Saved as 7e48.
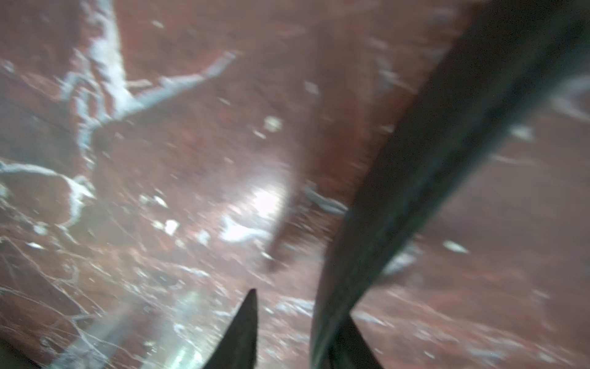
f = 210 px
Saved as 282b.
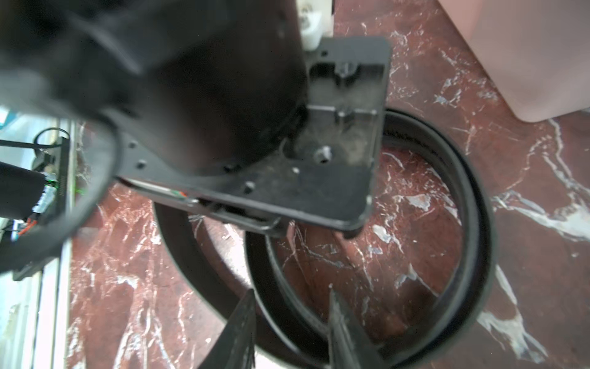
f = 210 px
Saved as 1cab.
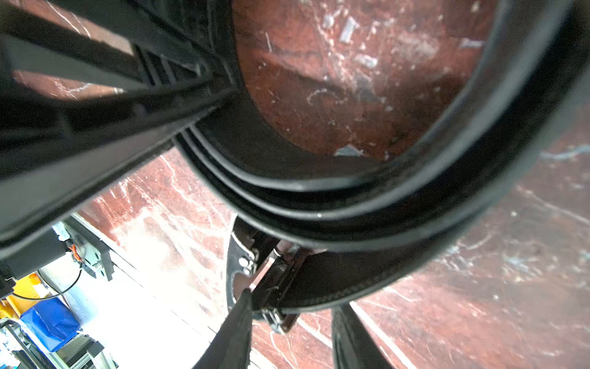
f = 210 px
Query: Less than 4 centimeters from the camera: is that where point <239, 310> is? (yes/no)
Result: No
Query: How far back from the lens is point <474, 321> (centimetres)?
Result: 9.7 centimeters
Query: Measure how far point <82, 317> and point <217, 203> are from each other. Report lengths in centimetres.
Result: 74.5 centimeters
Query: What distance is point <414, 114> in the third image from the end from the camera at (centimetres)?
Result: 5.7 centimeters
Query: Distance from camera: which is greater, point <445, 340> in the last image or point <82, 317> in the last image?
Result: Point <82, 317> in the last image
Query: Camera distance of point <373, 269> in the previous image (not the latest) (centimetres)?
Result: 13.5 centimeters
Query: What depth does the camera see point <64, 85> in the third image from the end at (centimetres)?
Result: 8.3 centimeters
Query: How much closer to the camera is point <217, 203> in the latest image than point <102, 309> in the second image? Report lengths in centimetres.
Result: 6.0 centimeters
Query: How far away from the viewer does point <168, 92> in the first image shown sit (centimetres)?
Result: 7.3 centimeters
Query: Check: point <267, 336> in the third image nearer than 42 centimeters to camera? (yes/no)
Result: Yes
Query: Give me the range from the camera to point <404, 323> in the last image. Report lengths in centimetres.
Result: 11.5 centimeters
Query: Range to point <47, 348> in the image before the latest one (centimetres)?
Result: 21.3 centimeters
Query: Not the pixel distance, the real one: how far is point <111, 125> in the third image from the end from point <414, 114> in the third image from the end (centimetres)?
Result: 11.3 centimeters
